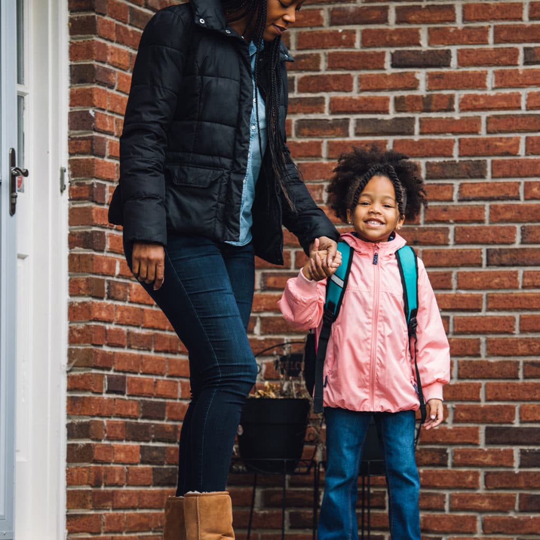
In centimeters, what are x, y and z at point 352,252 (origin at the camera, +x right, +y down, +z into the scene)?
(29, -6, 606)

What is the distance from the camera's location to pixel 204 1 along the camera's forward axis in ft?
15.6

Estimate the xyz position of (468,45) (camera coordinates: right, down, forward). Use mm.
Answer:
(883, -1000, 7643)

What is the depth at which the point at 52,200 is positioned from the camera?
6805 mm

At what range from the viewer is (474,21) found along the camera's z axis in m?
7.64

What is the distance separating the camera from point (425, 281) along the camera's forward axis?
20.0ft

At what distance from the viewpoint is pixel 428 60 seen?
7.66 metres

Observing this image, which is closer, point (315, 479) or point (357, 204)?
point (357, 204)

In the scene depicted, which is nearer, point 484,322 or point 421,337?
point 421,337

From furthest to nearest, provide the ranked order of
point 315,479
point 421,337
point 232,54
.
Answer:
point 315,479 > point 421,337 > point 232,54

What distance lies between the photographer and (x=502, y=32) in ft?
24.9

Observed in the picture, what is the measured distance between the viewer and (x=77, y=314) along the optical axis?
6755mm

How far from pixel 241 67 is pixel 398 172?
1672 millimetres

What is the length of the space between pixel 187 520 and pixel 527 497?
3.14 m

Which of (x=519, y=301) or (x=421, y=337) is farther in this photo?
(x=519, y=301)

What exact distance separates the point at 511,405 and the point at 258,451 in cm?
116

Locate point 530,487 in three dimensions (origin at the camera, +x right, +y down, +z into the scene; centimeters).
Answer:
(112, 93, 735)

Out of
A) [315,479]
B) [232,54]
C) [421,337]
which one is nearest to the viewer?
[232,54]

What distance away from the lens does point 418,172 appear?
284 inches

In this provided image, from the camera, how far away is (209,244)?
4725 mm

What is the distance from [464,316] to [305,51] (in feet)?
4.59

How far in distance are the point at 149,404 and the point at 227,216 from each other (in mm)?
2531

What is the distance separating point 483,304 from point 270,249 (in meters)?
2.61
